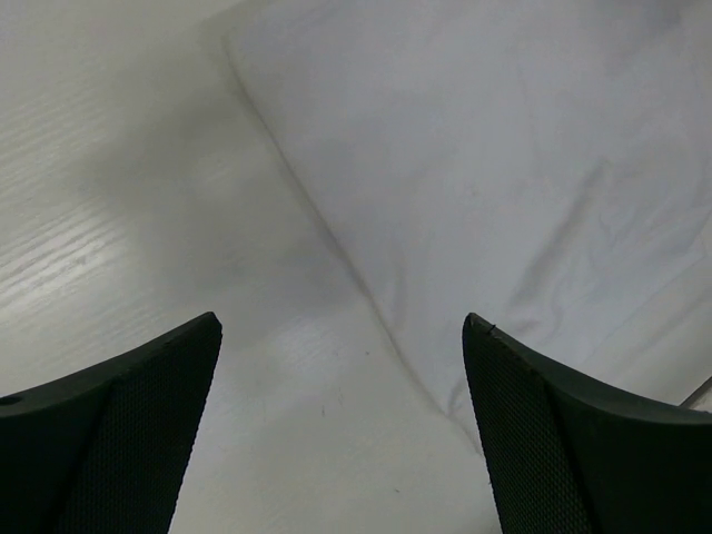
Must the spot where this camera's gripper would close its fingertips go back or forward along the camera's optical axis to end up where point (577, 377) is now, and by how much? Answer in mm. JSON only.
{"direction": "back", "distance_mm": 60}

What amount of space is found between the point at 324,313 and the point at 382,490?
15.6cm

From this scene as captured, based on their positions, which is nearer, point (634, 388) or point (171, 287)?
point (171, 287)

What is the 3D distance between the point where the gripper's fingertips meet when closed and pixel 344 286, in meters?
0.130

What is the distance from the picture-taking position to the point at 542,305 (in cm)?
34.9

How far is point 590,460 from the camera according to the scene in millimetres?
67

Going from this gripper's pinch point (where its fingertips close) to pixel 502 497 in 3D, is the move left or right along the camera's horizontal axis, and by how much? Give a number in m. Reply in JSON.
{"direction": "right", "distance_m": 0.043}

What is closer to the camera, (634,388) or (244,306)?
(244,306)

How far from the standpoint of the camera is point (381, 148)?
0.267m

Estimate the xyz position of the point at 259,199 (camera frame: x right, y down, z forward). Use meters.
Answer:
(-0.054, -0.040, 0.247)

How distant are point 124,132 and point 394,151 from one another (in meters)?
0.149

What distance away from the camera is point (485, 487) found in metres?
0.378

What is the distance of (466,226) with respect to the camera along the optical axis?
0.304m

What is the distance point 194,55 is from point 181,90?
19 millimetres

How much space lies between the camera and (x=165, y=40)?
21.1 centimetres

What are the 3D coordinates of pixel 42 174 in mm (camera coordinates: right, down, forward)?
(-148, -46, 205)

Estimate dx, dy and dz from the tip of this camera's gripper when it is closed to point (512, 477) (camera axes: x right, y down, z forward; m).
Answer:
(0.043, 0.032, -0.048)

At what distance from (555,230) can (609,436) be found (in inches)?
11.95

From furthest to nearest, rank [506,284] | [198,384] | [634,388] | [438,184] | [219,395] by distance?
[634,388] > [506,284] > [438,184] > [219,395] > [198,384]

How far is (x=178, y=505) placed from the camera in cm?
27.0

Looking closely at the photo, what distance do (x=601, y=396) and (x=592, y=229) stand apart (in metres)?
0.315

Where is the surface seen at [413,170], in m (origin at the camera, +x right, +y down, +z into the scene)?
(0.036, -0.064, 0.278)

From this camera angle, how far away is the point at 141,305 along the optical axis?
0.772 ft

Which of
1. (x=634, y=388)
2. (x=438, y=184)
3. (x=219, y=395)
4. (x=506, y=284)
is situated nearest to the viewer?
(x=219, y=395)

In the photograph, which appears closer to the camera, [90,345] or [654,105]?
[90,345]

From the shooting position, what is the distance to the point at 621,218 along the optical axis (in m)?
0.363

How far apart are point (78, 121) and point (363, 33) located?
15.6 centimetres
